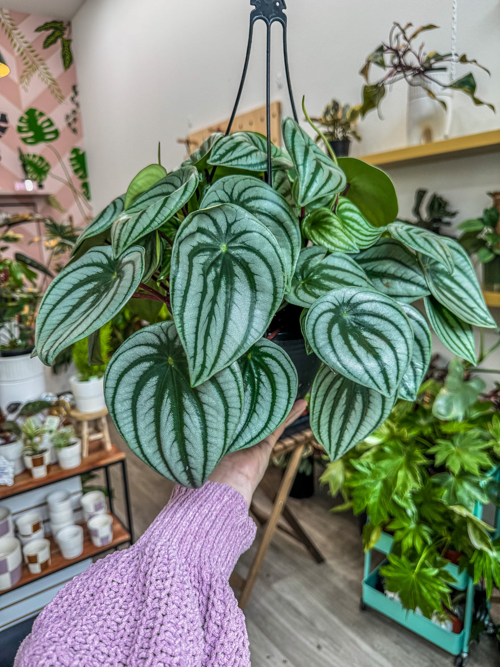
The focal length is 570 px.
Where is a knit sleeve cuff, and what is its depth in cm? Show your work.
Pixel: (206, 526)
Endpoints: (159, 513), (254, 537)
Size in the image = √((254 − 159)² + (537 − 513)²) = 98 px
Physical size ≈ 10.0 cm
Depth = focal length × physical size ÷ size in the image = 570 × 10.0 ÷ 98 = 58.2 cm
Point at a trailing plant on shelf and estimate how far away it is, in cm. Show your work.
Pixel: (412, 68)
Endpoints: (363, 65), (488, 73)
Size in the image = √((488 − 363)² + (73 − 65)²) = 125 px
Physical size ≈ 24.7 cm
Depth = focal length × physical size ÷ size in the image = 570 × 24.7 ÷ 125 = 112.6 cm
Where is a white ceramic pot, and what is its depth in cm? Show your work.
Pixel: (428, 113)
Endpoints: (422, 143), (436, 72)
Size in the image = √((436 − 422)² + (143 − 72)²) = 72 px
Physical size ≈ 14.0 cm
Depth = focal length × physical size ÷ size in the image = 570 × 14.0 ÷ 72 = 110.8 cm
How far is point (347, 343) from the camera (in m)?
0.520
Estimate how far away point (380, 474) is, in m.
1.041
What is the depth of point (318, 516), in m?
1.497
